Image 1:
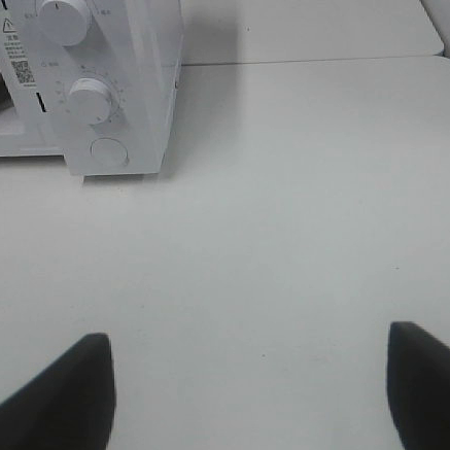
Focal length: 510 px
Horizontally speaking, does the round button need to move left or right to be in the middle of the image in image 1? right
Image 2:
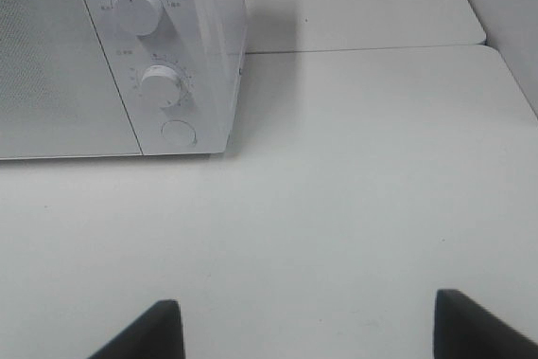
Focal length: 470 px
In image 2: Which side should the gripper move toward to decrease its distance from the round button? left
